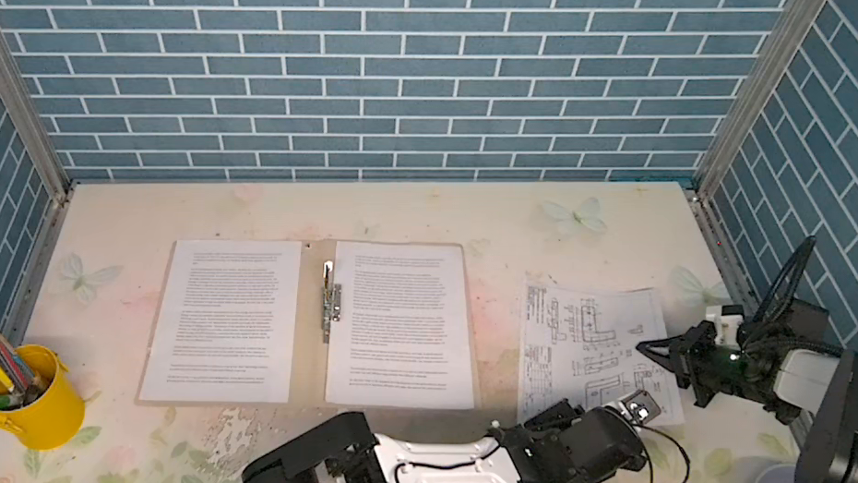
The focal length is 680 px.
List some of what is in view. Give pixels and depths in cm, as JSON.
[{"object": "coloured pens bundle", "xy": [10, 380], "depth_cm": 85.7}, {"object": "yellow pen cup", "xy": [30, 393], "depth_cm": 82.8}]
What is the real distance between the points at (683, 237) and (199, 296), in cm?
83.6
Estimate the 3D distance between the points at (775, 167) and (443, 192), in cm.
53.6
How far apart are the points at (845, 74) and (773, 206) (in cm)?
23.9
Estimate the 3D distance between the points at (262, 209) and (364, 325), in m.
0.31
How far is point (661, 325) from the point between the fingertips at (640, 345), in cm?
5.3
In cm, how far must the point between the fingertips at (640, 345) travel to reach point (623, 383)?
7.6
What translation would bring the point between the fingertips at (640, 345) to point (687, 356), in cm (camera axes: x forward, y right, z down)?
-10.5, 1.6, -0.3
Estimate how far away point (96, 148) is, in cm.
122.3
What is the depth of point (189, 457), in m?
0.91
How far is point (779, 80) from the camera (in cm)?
108.1
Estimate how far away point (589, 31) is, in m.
1.04
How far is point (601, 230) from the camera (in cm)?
118.9
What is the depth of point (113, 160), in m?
1.24
